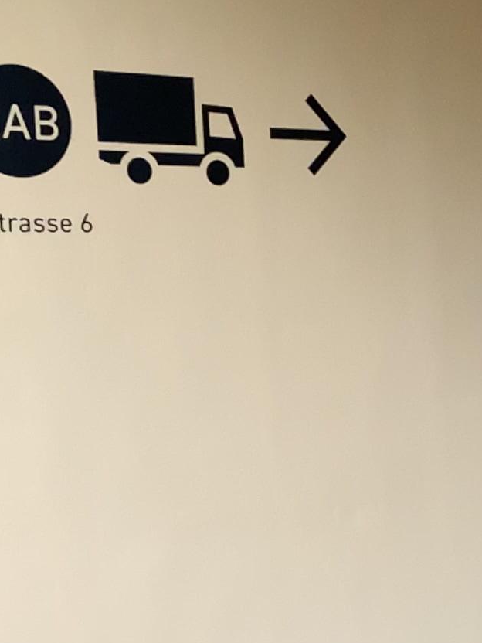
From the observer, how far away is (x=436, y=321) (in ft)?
14.6

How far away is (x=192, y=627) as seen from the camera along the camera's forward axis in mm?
3994

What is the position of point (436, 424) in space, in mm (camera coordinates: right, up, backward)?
(716, -380, -4437)

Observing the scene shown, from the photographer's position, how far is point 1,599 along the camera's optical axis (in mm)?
3698

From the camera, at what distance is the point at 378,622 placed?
4.32 m

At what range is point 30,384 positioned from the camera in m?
3.75

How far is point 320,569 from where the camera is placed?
4.21m

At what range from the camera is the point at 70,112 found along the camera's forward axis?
3.83 m

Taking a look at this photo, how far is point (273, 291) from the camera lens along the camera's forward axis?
415 cm

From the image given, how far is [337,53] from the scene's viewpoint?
4274mm
